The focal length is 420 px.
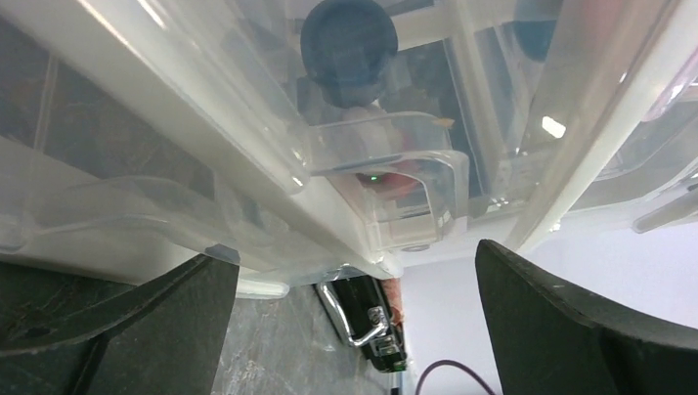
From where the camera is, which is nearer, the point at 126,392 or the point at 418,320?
the point at 126,392

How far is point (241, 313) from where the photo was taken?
0.680ft

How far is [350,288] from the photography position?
36.6cm

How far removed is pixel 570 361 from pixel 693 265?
2.472 ft

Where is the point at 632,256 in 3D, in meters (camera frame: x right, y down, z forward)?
(0.456, 0.095, 0.661)

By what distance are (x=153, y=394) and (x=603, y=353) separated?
8.8 centimetres

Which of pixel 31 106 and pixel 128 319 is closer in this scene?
pixel 128 319

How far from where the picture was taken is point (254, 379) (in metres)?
0.20

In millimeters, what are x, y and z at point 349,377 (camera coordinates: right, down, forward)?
(1, 157, 366)

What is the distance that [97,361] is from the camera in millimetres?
71

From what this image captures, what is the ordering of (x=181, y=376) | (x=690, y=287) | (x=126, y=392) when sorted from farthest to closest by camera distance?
1. (x=690, y=287)
2. (x=181, y=376)
3. (x=126, y=392)

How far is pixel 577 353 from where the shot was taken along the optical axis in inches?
3.09

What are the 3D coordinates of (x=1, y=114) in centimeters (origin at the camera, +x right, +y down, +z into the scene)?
(-8.8, -2.1, 10.8)

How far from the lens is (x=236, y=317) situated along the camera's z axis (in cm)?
20.1

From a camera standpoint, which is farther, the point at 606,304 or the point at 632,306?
the point at 632,306

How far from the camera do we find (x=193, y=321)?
0.11 metres

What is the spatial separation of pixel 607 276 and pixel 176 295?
734 millimetres

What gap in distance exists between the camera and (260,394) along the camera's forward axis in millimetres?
208

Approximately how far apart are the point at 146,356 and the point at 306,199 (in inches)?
1.83

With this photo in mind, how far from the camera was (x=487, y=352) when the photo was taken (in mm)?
771

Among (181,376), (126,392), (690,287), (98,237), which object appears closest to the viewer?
(126,392)

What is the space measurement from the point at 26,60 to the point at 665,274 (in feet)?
2.65
